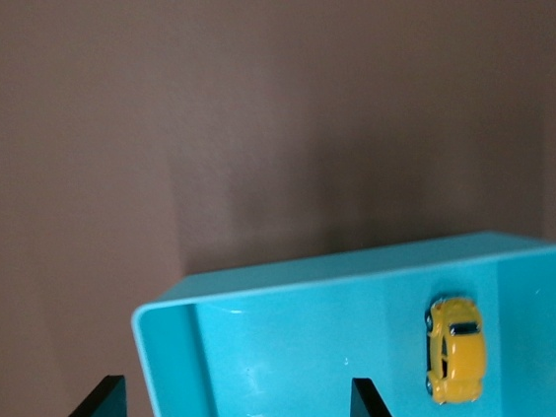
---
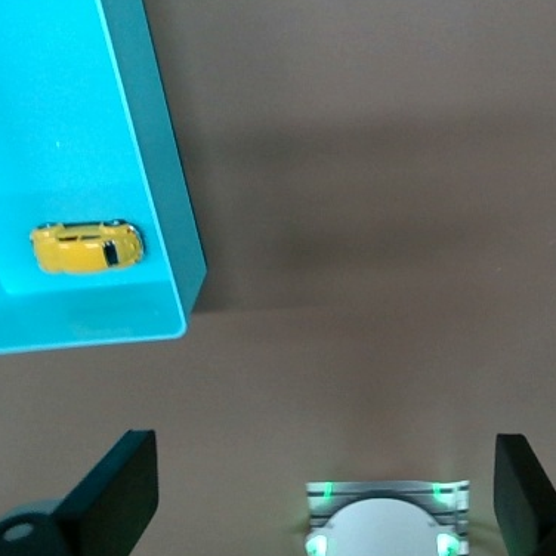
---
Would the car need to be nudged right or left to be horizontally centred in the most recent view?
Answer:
right
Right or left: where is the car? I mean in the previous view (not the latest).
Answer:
right
